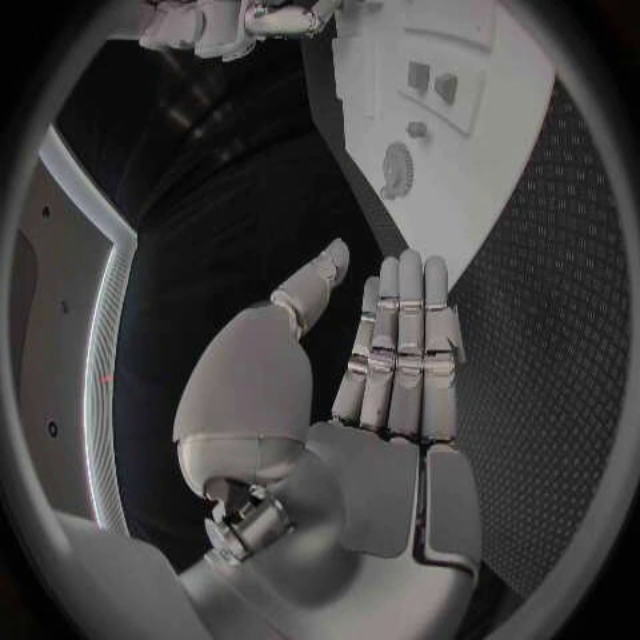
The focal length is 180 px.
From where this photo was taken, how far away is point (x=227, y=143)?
Somewhere near 98.6 cm.
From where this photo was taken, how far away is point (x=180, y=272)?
Somewhere near 91.8 cm.
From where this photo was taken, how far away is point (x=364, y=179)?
Somewhere near 36.4 cm.
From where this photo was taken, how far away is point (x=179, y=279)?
Somewhere near 89.9 cm.
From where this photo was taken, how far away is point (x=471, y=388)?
Somewhere near 18.1 cm.
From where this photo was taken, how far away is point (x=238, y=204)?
Somewhere near 101.6 cm.
